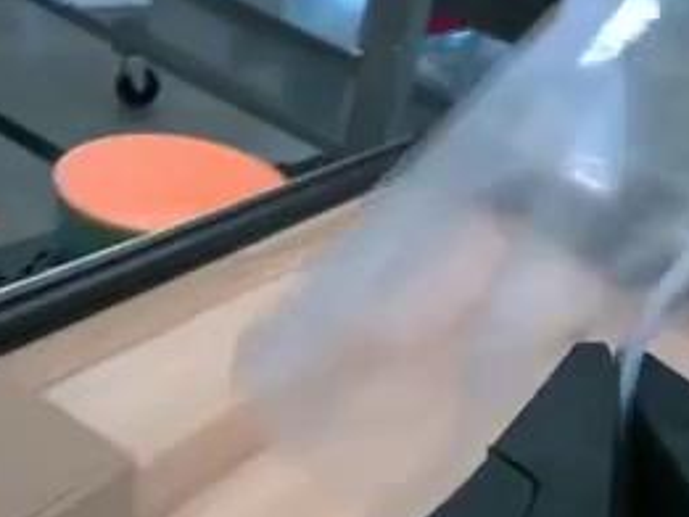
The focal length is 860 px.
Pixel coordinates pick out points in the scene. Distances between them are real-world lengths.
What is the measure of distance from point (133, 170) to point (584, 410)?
0.662m

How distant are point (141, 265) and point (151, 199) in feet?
0.613

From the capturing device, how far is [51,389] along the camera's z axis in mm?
431

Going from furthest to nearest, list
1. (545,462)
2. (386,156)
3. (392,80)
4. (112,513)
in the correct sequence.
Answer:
1. (392,80)
2. (386,156)
3. (112,513)
4. (545,462)

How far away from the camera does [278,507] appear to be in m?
0.387

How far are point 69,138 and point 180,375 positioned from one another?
6.785ft

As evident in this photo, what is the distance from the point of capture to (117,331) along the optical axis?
1.548 feet

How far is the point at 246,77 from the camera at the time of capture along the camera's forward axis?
1.931 metres

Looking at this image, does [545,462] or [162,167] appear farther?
[162,167]

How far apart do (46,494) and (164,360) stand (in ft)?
0.485

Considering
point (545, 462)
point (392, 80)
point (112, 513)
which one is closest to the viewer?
point (545, 462)

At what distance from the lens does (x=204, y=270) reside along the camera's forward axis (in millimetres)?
531

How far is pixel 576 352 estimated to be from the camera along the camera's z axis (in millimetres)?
99

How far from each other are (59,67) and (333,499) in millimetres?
2607

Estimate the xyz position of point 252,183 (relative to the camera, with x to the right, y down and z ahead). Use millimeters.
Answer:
(-70, -61, 727)

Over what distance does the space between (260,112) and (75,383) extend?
146.1 centimetres

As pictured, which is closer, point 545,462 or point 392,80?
point 545,462

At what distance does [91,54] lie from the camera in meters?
2.909

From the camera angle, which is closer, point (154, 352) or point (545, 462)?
point (545, 462)

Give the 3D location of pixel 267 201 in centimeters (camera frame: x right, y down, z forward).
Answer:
(-4.7, -3.7, 58.4)

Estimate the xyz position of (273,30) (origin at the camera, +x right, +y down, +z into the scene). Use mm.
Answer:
(-163, -559, 2173)

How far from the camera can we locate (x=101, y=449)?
1.098ft

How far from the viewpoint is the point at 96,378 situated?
1.441ft
